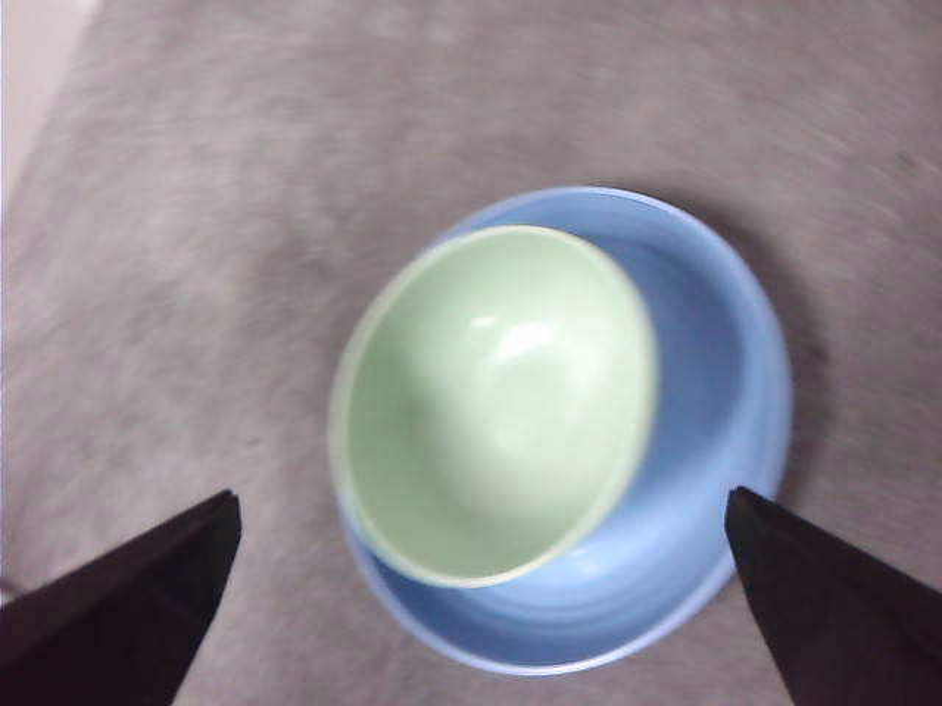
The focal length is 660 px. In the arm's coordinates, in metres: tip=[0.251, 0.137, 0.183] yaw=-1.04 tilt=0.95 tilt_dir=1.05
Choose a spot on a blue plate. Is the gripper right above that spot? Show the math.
Blue plate: at (583, 611)
Spot straight below the gripper: (718, 575)
Offset right in the image ~ -0.056 m
Offset up in the image ~ -0.011 m
Image right, in the arm's axes = (cos(yaw), sin(yaw)) = (cos(-1.04), sin(-1.04)) = (0.506, -0.862)
Image up, in the arm's axes = (-sin(yaw), cos(yaw)) = (0.862, 0.506)
Move = offset right * image right + offset up * image up = -0.056 * (0.506, -0.862) + (-0.011) * (0.862, 0.506) = (-0.038, 0.043) m
Goal = tip + move = (0.251, 0.137) + (-0.038, 0.043) = (0.213, 0.180) m
Length of the move = sqrt((-0.038)**2 + 0.043**2) = 0.057 m
Lined up (within 0.02 m)? 0.057 >= 0.02, so no
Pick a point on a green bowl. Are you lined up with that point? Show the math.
Green bowl: at (495, 386)
Spot straight below the gripper: (718, 575)
Offset right in the image ~ -0.092 m
Offset up in the image ~ 0.089 m
Image right, in the arm's axes = (cos(yaw), sin(yaw)) = (cos(-1.04), sin(-1.04)) = (0.506, -0.862)
Image up, in the arm's axes = (-sin(yaw), cos(yaw)) = (0.862, 0.506)
Move = offset right * image right + offset up * image up = -0.092 * (0.506, -0.862) + 0.089 * (0.862, 0.506) = (0.030, 0.124) m
Goal = tip + move = (0.251, 0.137) + (0.030, 0.124) = (0.281, 0.261) m
Length of the move = sqrt(0.030**2 + 0.124**2) = 0.128 m
Lined up (within 0.02 m)? 0.128 >= 0.02, so no
